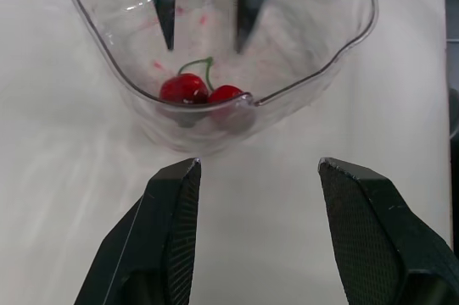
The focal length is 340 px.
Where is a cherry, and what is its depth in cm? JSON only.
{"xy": [187, 88], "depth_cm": 21.0}
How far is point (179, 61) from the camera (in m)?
0.246
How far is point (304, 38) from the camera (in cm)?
26.8
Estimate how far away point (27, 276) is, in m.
0.176
